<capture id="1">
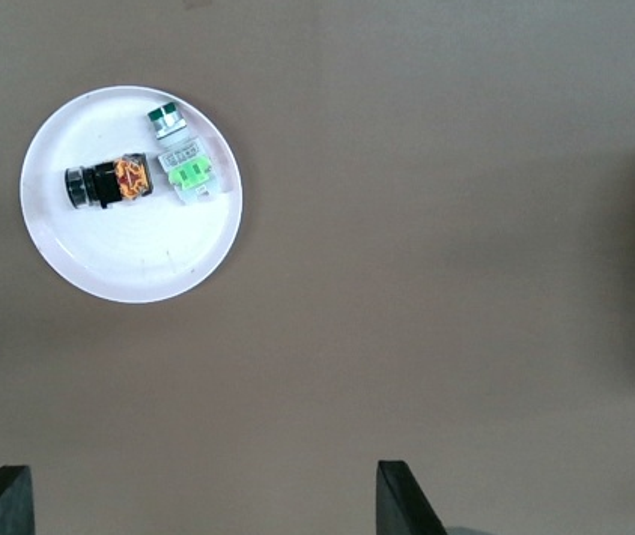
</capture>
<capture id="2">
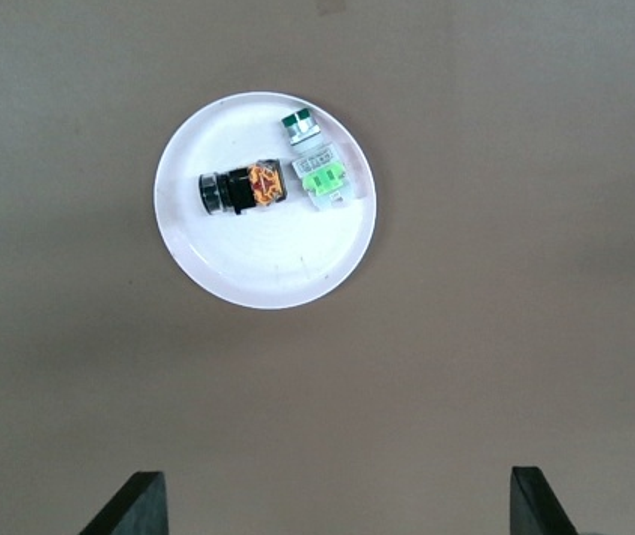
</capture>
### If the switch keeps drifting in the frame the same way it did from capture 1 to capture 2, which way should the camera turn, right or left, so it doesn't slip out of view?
right

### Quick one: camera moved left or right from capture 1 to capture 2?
left

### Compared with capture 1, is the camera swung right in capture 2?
no

